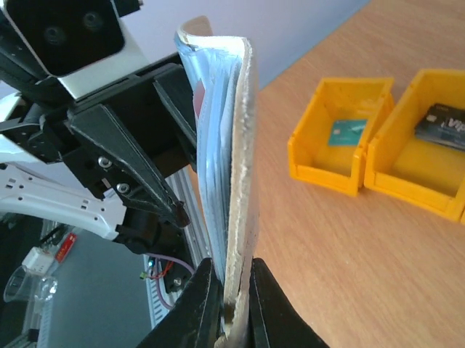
[request] How far into the scene is the yellow bin seen at [341, 99], counting from the camera?
[a] 51 cm
[b] 85 cm
[reply] [a]
[request] how long is the yellow bin seen at [341, 99] actually, not in the image
[a] 18 cm
[b] 53 cm
[c] 92 cm
[d] 31 cm
[reply] [a]
